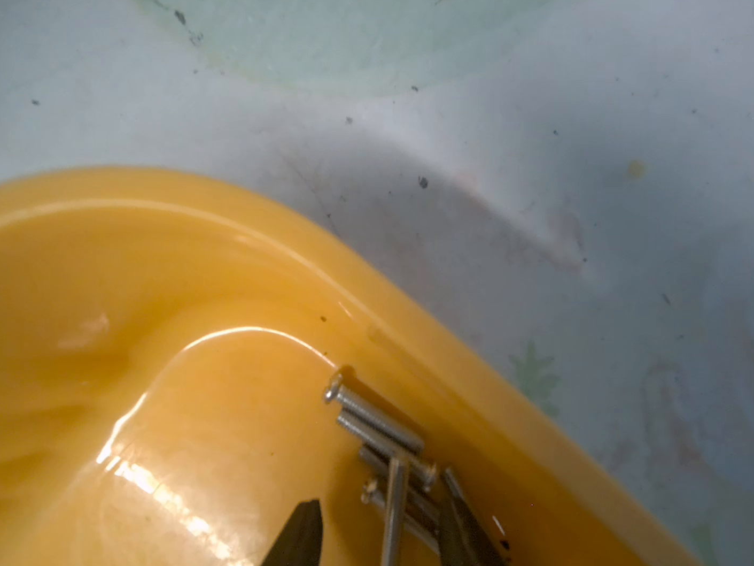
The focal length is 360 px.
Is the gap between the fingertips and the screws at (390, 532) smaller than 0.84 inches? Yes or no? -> yes
